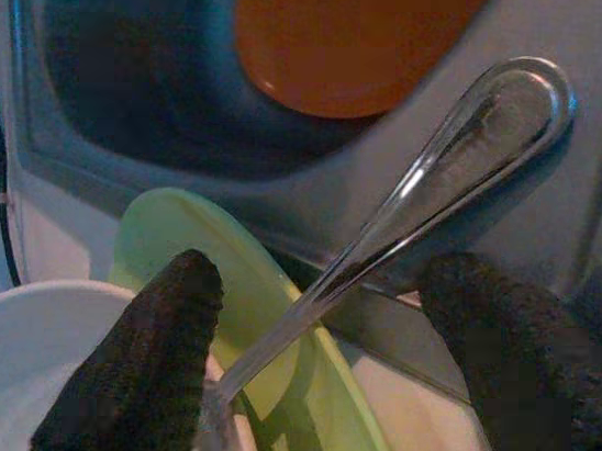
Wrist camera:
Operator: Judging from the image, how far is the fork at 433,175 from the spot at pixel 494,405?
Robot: About 53mm
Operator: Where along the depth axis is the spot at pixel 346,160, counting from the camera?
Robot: About 129mm
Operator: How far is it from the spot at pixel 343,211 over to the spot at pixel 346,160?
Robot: About 14mm
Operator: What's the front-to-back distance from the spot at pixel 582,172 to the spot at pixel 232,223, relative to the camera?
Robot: About 51mm
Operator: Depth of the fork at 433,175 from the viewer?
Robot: About 108mm
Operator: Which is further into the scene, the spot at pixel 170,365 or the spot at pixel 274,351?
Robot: The spot at pixel 274,351
